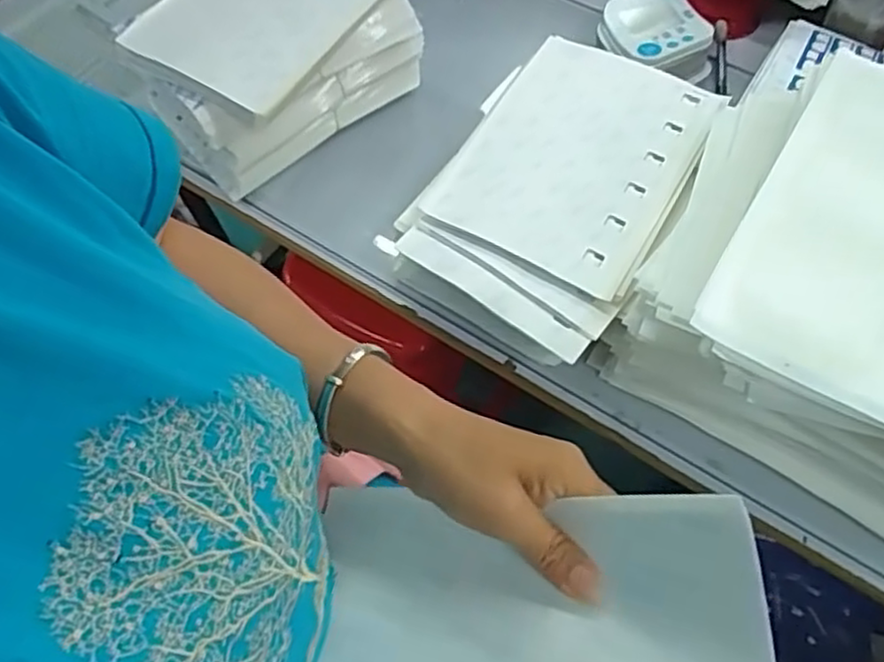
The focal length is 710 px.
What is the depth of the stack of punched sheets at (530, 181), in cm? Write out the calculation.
Edges: (659, 70), (494, 319)
Physical size: about 25.6 cm
Size in pixels = sqrt((659 - 494)^2 + (319 - 70)^2) = 299 px
Depth = focal length * physical size / size in pixels = 710 * 25.6 / 299 = 60.8 cm
